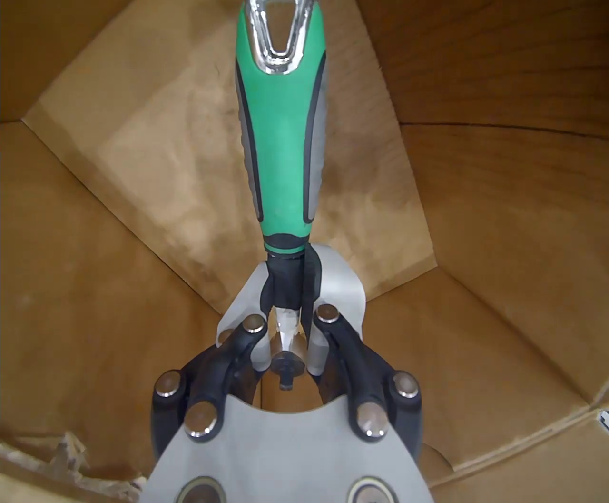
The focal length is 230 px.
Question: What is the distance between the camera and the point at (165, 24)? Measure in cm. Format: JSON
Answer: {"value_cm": 12.2}

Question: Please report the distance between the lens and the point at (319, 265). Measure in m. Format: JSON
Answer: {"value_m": 0.101}

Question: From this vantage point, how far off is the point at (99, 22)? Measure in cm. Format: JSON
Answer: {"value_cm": 11.0}

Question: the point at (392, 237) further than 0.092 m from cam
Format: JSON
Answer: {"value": true}

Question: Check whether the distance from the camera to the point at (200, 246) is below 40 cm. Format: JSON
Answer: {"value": true}

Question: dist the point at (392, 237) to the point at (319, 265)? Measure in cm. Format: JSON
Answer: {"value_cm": 15.2}

